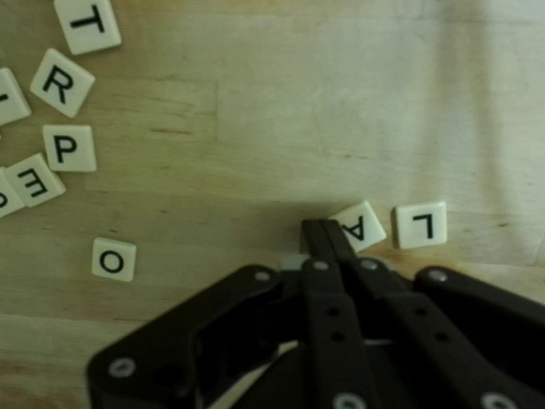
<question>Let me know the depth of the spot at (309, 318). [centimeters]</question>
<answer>9.5</answer>
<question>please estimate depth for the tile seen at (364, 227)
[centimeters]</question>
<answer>17.4</answer>
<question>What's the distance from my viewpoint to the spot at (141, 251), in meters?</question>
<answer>0.183</answer>
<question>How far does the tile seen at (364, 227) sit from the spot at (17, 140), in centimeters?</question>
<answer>14.6</answer>
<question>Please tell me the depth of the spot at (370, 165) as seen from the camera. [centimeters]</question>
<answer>16.6</answer>
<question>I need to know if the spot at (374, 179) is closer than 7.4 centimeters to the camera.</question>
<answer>No</answer>
